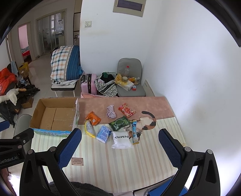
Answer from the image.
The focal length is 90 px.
closer one? the thin blue tube at [134, 133] / the pink suitcase at [88, 84]
(A) the pink suitcase
(B) the thin blue tube
B
What's the distance from my viewpoint to the pink mat at [120, 104]?
(A) 48.6 cm
(B) 31.4 cm
(C) 75.2 cm
C
Estimate how far from the lens the yellow-rimmed pouch at [89, 128] is.
(A) 54.0 cm
(B) 36.4 cm
(C) 24.5 cm
A
Let me know the depth of the striped cloth at [120, 162].
(A) 21.5 cm
(B) 45.9 cm
(C) 97.9 cm
B
What distance separates the orange packet at [93, 118] from the camera?
(A) 117.0 cm
(B) 234.4 cm
(C) 58.4 cm
C
Seen from the camera, which is farther off, the green packet at [119, 122] or the white pack at [122, 140]?
(A) the green packet
(B) the white pack
A
I want to know how far the white wall at [195, 75] is from the camera.
(A) 8.4 cm
(B) 15.1 cm
(C) 49.1 cm
(D) 27.2 cm
C
how far away is the blue-white pack at [103, 133] from the camera in this shot
(A) 83.0 cm
(B) 34.1 cm
(C) 129.4 cm
(D) 53.2 cm
D
